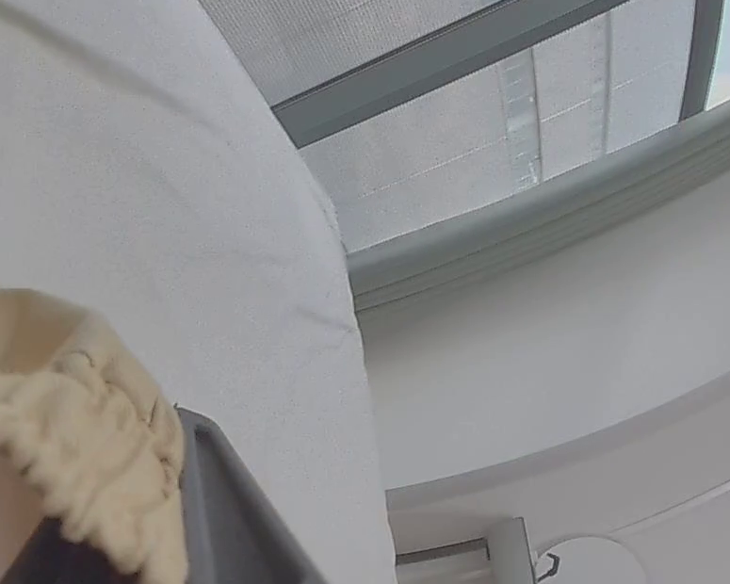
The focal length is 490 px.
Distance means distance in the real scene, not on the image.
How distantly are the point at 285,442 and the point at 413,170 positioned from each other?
1.275m

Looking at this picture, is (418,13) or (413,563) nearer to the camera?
(418,13)

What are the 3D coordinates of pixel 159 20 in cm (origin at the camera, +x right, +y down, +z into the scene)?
(-30.0, -42.6, 64.3)

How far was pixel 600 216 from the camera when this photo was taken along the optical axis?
6.914ft

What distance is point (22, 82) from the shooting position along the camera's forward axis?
0.309 m

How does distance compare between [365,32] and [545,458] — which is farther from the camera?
[545,458]

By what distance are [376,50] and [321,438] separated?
110.4 cm

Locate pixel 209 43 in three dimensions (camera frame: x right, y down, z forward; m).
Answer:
(-0.291, -0.503, 0.882)

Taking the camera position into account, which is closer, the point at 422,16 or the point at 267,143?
the point at 267,143

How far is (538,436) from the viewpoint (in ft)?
6.935

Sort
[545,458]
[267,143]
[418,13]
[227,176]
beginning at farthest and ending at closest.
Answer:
1. [545,458]
2. [418,13]
3. [267,143]
4. [227,176]

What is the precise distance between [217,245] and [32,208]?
13.54 inches

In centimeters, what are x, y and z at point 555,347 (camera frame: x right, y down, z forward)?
(79.5, 24.4, 217.8)

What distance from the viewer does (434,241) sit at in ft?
6.542

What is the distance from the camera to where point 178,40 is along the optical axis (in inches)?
27.94

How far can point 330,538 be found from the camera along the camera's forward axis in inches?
31.37

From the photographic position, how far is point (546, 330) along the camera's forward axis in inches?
86.54

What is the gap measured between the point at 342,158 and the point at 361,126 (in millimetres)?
143

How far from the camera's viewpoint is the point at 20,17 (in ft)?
1.030

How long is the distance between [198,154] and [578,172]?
1690mm

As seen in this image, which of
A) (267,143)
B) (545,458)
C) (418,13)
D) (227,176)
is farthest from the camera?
(545,458)

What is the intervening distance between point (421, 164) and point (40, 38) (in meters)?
1.521

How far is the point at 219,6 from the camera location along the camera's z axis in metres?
1.135
